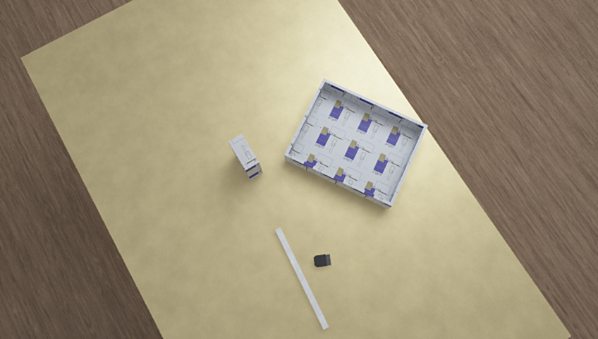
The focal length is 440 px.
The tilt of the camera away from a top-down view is 13 degrees.
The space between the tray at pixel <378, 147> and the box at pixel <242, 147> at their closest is 6.9 centimeters.
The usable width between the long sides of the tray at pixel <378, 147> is 22.6 centimeters.
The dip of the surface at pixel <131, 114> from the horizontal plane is 0 degrees.
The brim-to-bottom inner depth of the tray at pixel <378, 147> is 4.6 centimeters.
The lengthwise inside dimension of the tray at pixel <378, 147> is 29.3 centimeters.
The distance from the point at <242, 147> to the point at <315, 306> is 44.0 centimeters.
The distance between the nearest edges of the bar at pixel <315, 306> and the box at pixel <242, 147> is 15.1 centimeters.
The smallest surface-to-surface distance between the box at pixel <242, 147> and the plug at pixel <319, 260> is 26.1 centimeters.
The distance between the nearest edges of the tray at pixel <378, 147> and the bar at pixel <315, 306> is 17.1 centimeters.
